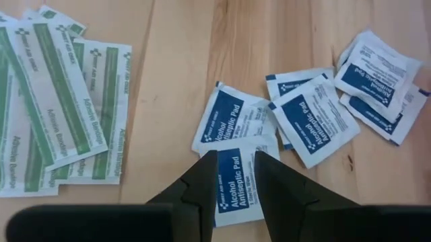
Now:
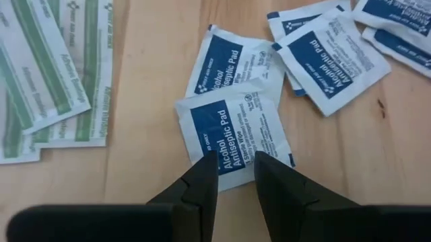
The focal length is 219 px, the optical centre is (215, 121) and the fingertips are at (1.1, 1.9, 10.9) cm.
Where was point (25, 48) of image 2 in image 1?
[52, 92]
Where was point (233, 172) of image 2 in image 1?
[238, 210]
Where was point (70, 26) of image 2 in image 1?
[92, 72]
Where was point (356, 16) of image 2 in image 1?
[336, 83]
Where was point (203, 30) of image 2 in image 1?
[209, 82]
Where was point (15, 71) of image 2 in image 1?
[40, 112]
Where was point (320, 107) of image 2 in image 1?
[303, 161]
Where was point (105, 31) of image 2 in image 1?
[123, 78]
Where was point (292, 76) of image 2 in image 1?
[283, 132]
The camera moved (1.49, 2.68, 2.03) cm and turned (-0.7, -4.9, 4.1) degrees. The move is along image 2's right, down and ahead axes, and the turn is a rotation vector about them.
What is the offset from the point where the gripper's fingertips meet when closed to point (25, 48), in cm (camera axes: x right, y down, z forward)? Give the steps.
Match in image 1: (52, 92)
Lens distortion: small
Corrected for the turn = (52, 92) rotated by (0.7, 4.9, -4.1) degrees = (78, 101)
Disparity in x = 78 − 25 = 53 px
Pixels from centre = 78 − 215 = -137 px
Depth = (focal length × move right − pixels from centre × move ahead) ÷ disparity = (219 × 1.49 − (-137) × 2.03) ÷ 53 = (326.31 − (-278.11)) ÷ 53 = 604.42 ÷ 53 = 11.4 cm
Right of the camera = (x − centre x) × depth ÷ focal length = (25 − 215) × 11.4 ÷ 219 = -9.9 cm
Down from the camera = (y − centre y) × depth ÷ focal length = (48 − 121) × 11.4 ÷ 219 = -3.8 cm
From the fingertips = (right, down, depth) − fingertips = (-9.9, -3.8, 11.4) − (1.1, 1.9, 10.9) = (-11.0, -5.7, 0.5) cm
Between the fingers? no
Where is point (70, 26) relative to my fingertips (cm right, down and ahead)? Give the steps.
Match in image 1: (92, 72)
Lens distortion: small
Corrected for the turn = (92, 72) rotated by (0.7, 4.9, -4.1) degrees = (112, 79)
Disparity in y = 79 − 26 = 53 px
Pixels from centre = 79 − 121 = -42 px
Depth = (focal length × move down − pixels from centre × move ahead) ÷ disparity = (219 × 2.68 − (-42) × 2.03) ÷ 53 = (586.92 − (-85.26)) ÷ 53 = 672.18 ÷ 53 = 12.7 cm
Right of the camera = (x − centre x) × depth ÷ focal length = (70 − 215) × 12.7 ÷ 219 = -8.4 cm
Down from the camera = (y − centre y) × depth ÷ focal length = (26 − 121) × 12.7 ÷ 219 = -5.5 cm
From the fingertips = (right, down, depth) − fingertips = (-8.4, -5.5, 12.7) − (1.1, 1.9, 10.9) = (-9.5, -7.4, 1.8) cm
Between the fingers? no
